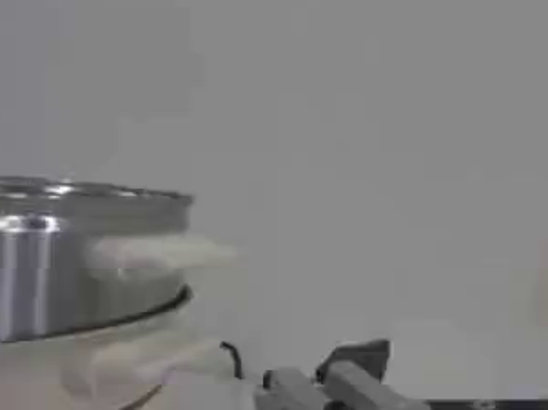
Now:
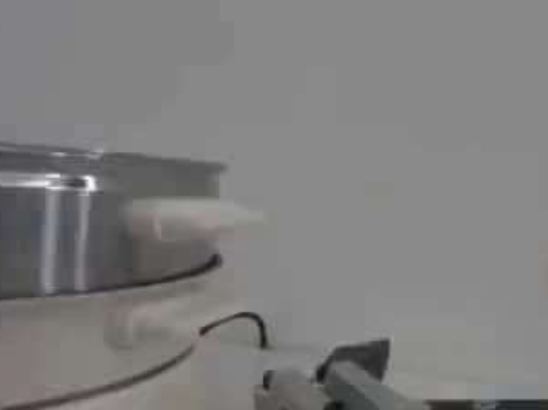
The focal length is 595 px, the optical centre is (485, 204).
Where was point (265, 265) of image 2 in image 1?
[241, 294]
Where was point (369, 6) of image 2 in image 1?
[346, 33]
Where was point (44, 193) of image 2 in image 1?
[1, 235]
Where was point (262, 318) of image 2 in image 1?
[236, 347]
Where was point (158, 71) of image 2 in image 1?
[132, 98]
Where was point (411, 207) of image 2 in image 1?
[388, 235]
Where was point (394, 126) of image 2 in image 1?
[372, 153]
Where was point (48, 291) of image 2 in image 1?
[4, 337]
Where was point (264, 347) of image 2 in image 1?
[238, 376]
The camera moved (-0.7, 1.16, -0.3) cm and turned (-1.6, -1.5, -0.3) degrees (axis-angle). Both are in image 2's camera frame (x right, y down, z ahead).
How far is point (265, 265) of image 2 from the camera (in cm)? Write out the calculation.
Same point in image 1: (241, 294)
Lens distortion: small
Without the rotation = (241, 294) rotated by (1.6, 1.5, 0.3) degrees = (259, 275)
Shift in y = 275 - 265 = 10 px
Pixels from centre = 275 - 204 = 71 px
Depth = (focal length * move down - pixels from centre * move ahead) / shift = (595 * 1.16 - 71 * (-0.3)) / 10 = (690.2 - (-21.3)) / 10 = 711.5 / 10 = 71.2 cm
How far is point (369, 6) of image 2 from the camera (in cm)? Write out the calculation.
Same point in image 1: (346, 33)
Lens distortion: small
Without the rotation = (346, 33) rotated by (1.6, 1.5, 0.3) degrees = (362, 15)
Shift in y = 15 - 6 = 9 px, too small to triangulate
Estimated depth ~ 65.8 cm
